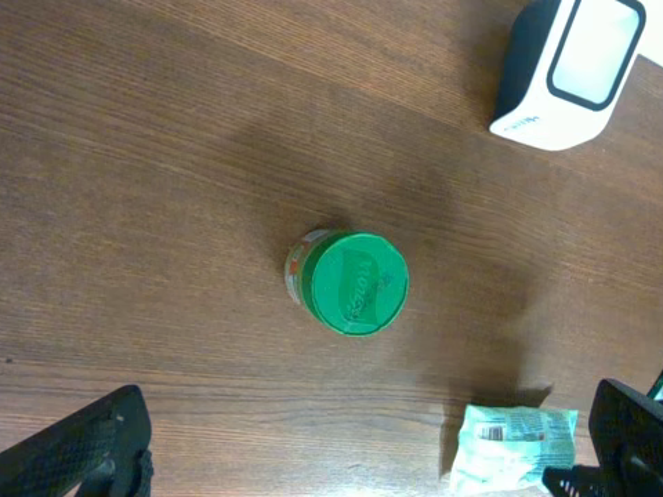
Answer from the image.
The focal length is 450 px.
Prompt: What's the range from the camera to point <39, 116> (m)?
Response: 0.297 meters.

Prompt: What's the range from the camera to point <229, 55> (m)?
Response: 0.327 meters.

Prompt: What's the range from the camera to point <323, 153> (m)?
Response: 0.353 meters.

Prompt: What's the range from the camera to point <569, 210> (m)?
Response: 0.431 meters.

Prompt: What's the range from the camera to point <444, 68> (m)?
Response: 0.379 meters.

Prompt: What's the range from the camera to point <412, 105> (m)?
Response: 0.372 meters.

